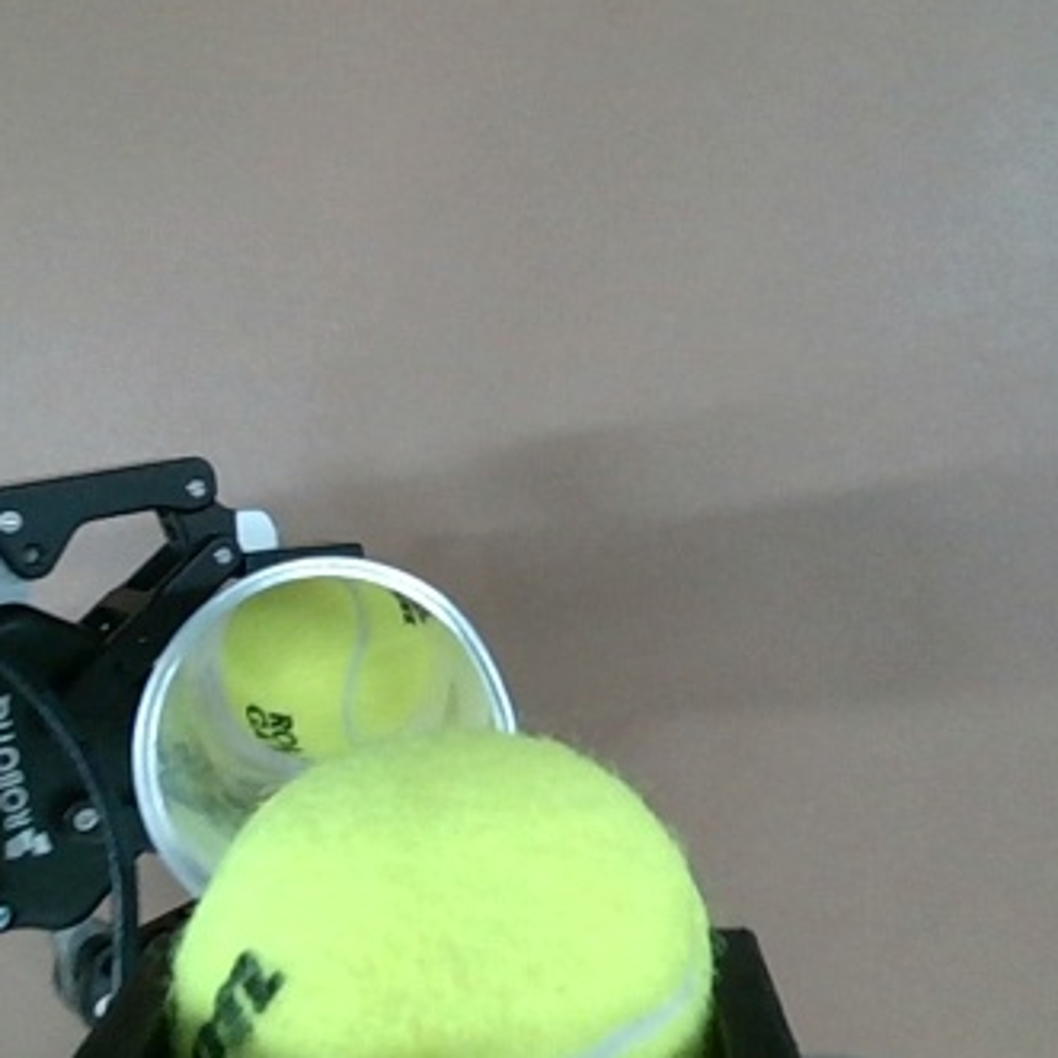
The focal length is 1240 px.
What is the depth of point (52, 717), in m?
0.289
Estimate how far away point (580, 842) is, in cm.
13.8
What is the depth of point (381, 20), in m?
0.457
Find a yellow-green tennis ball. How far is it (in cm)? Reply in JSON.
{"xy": [445, 960], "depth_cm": 12.7}
